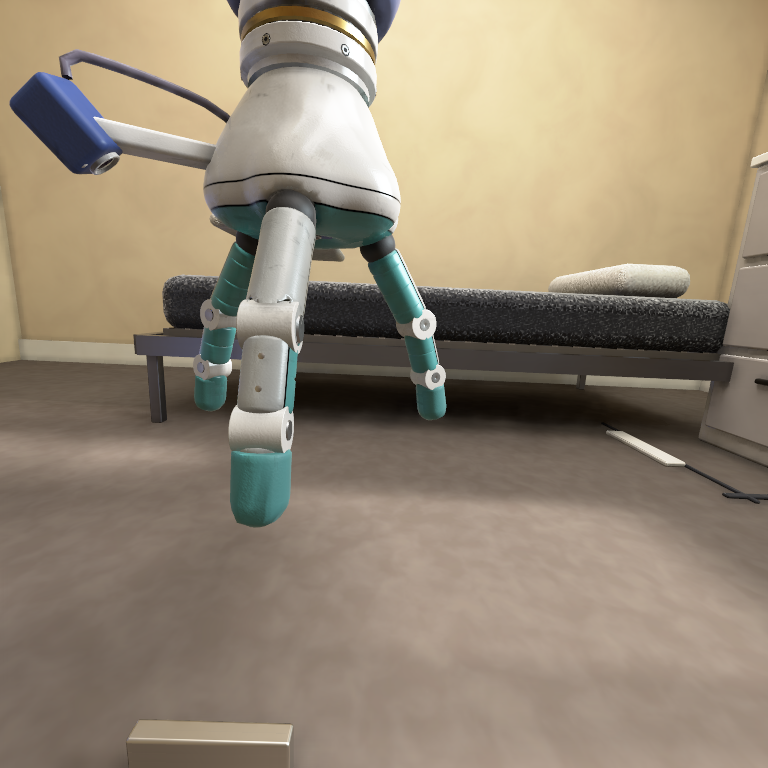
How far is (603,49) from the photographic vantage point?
6.376 feet

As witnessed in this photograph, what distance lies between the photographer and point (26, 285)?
215.3 centimetres

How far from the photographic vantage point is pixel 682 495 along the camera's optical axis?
2.825ft

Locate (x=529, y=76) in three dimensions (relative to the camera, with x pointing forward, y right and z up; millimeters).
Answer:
(1965, 767, 1621)

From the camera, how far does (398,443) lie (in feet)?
3.648

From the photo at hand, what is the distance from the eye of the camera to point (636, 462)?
3.447ft

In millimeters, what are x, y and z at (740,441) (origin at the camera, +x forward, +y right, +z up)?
(1128, 1078, -174)

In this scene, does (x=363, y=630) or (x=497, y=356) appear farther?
(x=497, y=356)

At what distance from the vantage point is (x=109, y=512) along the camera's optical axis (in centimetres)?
68.4

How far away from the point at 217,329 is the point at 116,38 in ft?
9.037

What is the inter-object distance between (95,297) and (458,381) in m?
2.170

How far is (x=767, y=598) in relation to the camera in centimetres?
54.5

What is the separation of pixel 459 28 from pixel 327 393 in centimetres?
199.5

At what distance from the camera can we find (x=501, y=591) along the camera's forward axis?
1.752 ft

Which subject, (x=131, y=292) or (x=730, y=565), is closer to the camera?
(x=730, y=565)

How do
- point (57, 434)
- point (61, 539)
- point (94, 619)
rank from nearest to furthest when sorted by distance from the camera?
point (94, 619) < point (61, 539) < point (57, 434)

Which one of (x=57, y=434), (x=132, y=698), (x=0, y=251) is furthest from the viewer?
(x=0, y=251)

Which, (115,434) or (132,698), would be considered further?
(115,434)

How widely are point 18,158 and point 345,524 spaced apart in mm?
2768

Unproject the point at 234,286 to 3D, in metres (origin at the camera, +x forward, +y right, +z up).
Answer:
(0.204, -0.082, 0.053)

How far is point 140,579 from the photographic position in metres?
0.524

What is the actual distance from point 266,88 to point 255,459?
142 millimetres

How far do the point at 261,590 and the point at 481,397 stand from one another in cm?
143.8
